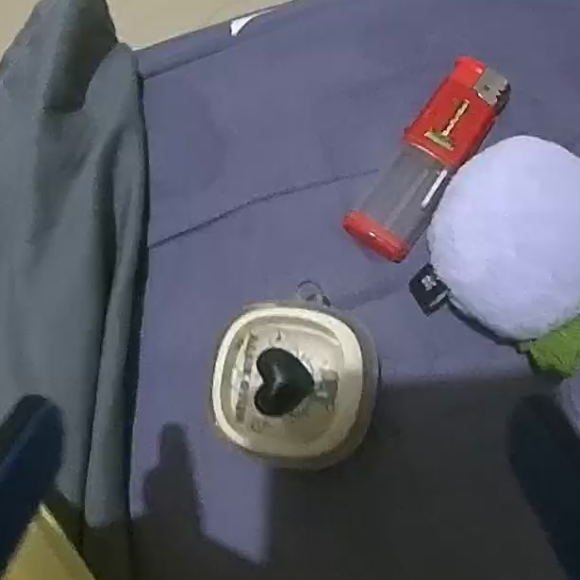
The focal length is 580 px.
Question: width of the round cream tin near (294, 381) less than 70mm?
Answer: Yes

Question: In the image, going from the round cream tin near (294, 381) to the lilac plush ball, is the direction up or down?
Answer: Up

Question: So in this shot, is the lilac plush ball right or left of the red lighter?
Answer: Right

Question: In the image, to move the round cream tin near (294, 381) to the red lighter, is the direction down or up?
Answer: Up

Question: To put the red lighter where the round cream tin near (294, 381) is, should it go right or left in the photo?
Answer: Left

